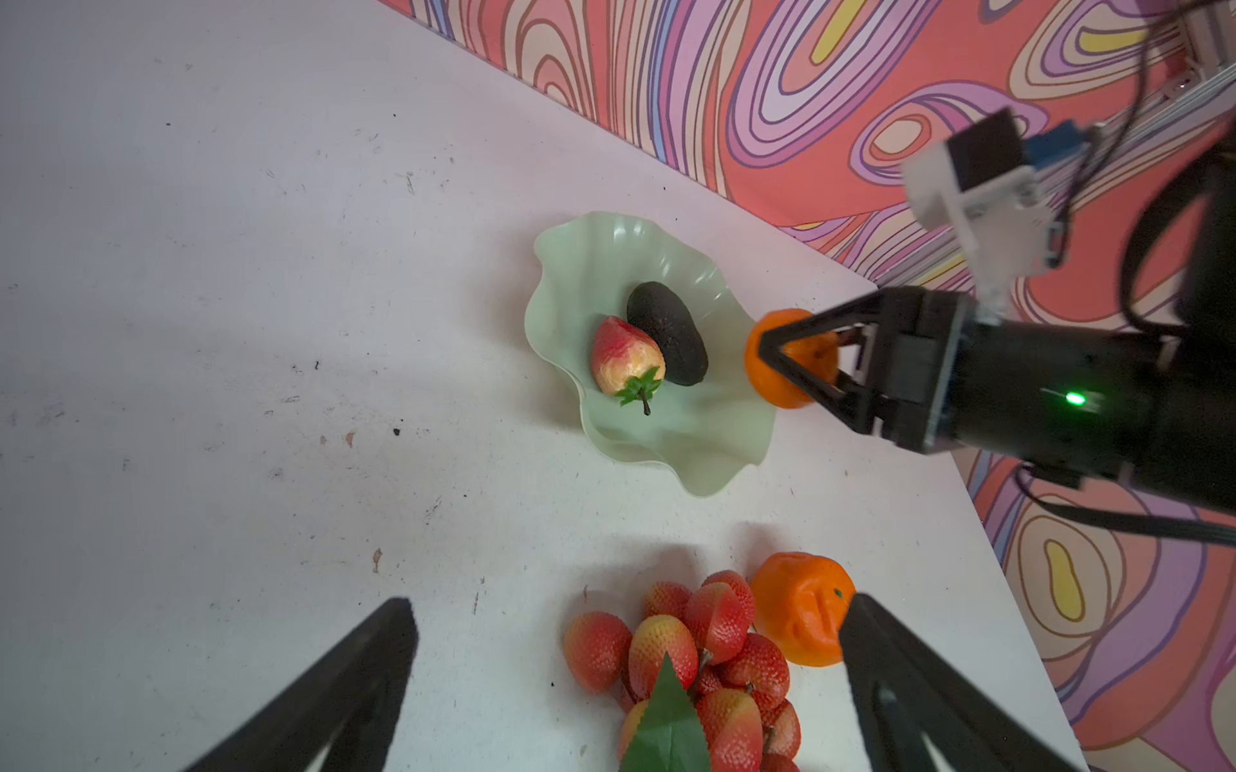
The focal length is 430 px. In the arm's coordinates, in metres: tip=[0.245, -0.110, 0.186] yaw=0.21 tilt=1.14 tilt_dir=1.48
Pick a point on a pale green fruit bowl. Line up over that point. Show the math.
Pale green fruit bowl: pixel (705, 432)
Spot straight below the gripper: (425, 663)
Gap right in the image ≈ 0.186 m
Gap up in the image ≈ 0.160 m
Image right, in the arm's axes = (cos(yaw), sin(yaw)) = (cos(0.21), sin(0.21)) = (0.978, 0.208)
Image up, in the arm's axes = (-sin(yaw), cos(yaw)) = (-0.208, 0.978)
Move = gap right × image right + gap up × image up = 0.186 × (0.978, 0.208) + 0.160 × (-0.208, 0.978) = (0.149, 0.195) m
New position = tip + move = (0.245, -0.110) + (0.149, 0.195) = (0.394, 0.085) m
Length of the move = √(0.149² + 0.195²) = 0.245 m
Lined up already (within 0.02 m)? 0.245 ≥ 0.02, so no
